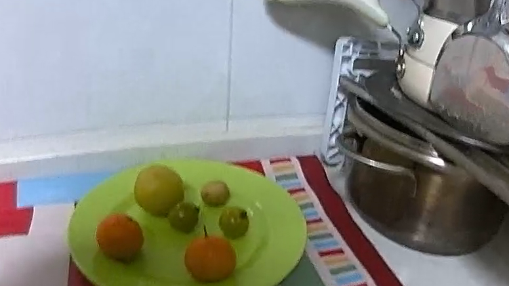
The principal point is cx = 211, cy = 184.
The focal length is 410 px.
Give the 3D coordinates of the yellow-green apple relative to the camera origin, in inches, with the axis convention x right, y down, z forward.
-2.2, -0.2, 14.9
